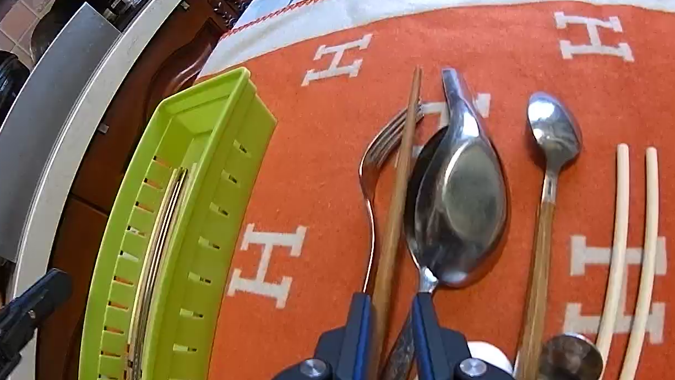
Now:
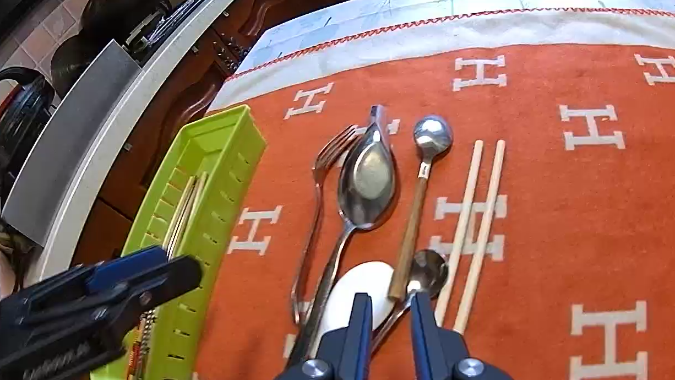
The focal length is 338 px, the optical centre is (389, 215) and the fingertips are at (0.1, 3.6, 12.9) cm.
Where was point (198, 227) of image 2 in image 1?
[183, 251]
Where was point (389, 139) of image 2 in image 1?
[485, 128]
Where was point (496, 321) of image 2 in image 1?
out of view
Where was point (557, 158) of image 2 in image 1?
out of view
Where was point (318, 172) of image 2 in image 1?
[368, 174]
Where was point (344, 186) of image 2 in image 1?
[423, 208]
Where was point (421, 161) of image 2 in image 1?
[542, 173]
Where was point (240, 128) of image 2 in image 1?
[236, 100]
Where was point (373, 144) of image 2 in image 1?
[469, 136]
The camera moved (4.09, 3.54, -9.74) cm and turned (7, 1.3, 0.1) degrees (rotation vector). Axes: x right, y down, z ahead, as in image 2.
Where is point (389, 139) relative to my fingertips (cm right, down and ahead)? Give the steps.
In image 1: (485, 128)
Lens distortion: small
Without the rotation = (485, 128) rotated by (-7, -1.3, -0.1) degrees = (475, 171)
Parallax in x = 475 - 389 = 86 px
Pixels from centre = 475 - 389 = 86 px
Depth = (focal length · move right - pixels from centre · move ahead) / parallax = (338 · 4.09 - 86 · (-9.74)) / 86 = (1382.42 - (-837.64)) / 86 = 2220.06 / 86 = 25.8 cm
Right of the camera = (x - centre x) · depth / focal length = (389 - 389) · 25.8 / 338 = 0.0 cm
Down from the camera = (y - centre y) · depth / focal length = (139 - 215) · 25.8 / 338 = -5.8 cm
Offset = (right, down, depth) - fingertips = (0.0, -5.8, 25.8) - (0.1, 3.6, 12.9) = (-0.1, -9.4, 12.9) cm
Is that point where the fingertips would close? no
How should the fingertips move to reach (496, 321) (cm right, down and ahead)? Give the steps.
In image 1: out of view, so can't triangulate
Depth ≈ 17.1 cm
Right of the camera ≈ 5.8 cm
Down from the camera ≈ 5.8 cm
Offset = (right, down, depth) - fingertips = (5.8, 5.8, 17.1) - (0.1, 3.6, 12.9) = (5.7, 2.2, 4.2) cm
Is that point where the fingertips would close? no
